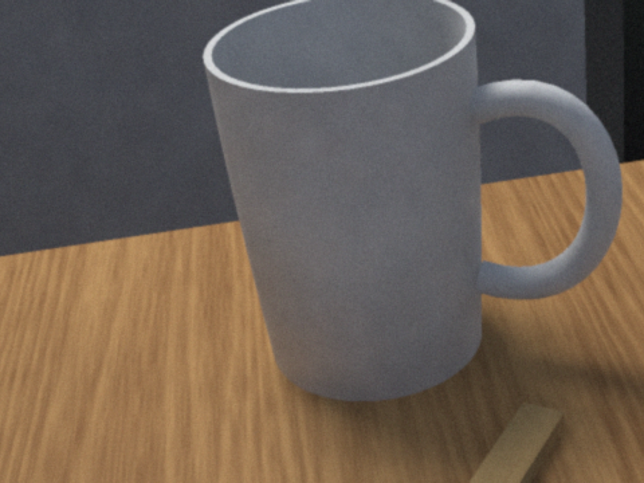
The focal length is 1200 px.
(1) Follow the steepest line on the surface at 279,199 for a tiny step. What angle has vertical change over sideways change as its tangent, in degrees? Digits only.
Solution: 88
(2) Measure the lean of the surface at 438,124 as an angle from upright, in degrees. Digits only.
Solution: 2
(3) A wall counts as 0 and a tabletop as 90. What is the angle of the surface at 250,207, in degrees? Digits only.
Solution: 2
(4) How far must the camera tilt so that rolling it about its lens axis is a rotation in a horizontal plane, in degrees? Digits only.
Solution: 60
